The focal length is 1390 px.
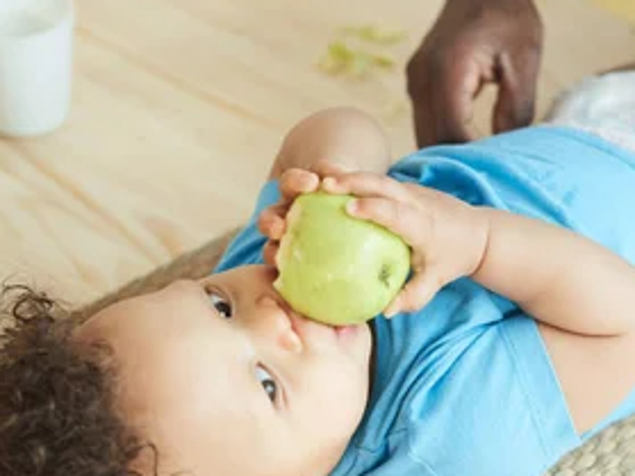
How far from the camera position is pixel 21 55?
51.3 inches

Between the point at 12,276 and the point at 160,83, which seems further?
the point at 160,83

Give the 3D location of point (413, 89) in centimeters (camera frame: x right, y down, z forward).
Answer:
(9, -13, 127)

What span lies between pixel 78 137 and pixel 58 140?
0.06 ft

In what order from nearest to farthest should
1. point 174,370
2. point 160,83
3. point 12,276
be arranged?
1. point 174,370
2. point 12,276
3. point 160,83

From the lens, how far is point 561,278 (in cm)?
94

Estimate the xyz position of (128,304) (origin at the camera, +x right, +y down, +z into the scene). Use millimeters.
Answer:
(-120, 43, 904)

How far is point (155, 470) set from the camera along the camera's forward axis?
0.85 metres

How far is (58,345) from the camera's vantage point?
0.88m

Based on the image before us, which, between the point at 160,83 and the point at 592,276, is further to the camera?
the point at 160,83

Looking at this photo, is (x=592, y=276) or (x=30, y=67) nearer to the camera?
(x=592, y=276)

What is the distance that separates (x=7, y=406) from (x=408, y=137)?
1.99ft

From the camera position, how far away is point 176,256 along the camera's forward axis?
123cm

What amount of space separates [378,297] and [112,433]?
0.59ft

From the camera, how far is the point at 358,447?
96 centimetres

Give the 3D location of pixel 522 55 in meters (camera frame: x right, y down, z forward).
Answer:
(0.19, -0.17, 1.27)

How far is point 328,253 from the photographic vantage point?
849mm

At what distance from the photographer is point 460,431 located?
93 centimetres

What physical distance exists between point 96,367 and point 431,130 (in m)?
0.49

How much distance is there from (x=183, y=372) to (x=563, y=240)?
10.8 inches

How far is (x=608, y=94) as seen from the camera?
1.19 meters

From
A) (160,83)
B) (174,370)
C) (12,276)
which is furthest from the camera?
(160,83)

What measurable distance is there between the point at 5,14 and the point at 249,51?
0.25 meters
